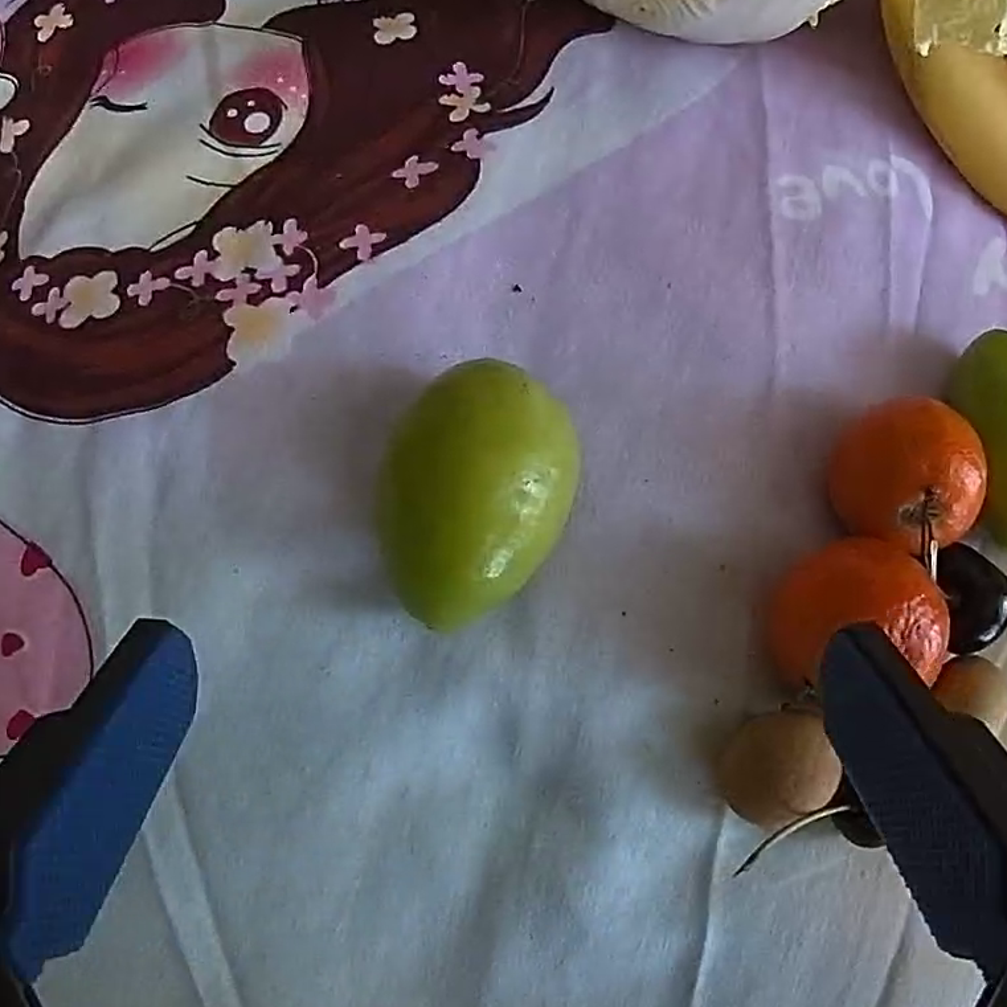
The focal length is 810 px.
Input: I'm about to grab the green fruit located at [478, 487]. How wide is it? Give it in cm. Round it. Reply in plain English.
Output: For the green fruit located at [478, 487], the width is 4 centimetres.
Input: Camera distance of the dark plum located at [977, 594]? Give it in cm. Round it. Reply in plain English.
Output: Seen from the camera, the dark plum located at [977, 594] lies at a depth of 16 centimetres.
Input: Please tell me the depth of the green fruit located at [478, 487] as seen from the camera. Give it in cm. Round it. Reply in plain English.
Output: The distance from the camera to the green fruit located at [478, 487] is 15 centimetres.
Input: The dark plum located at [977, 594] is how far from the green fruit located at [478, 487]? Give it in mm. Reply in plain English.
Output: Measured in 3D, the distance from the green fruit located at [478, 487] to the dark plum located at [977, 594] is 118 millimetres.
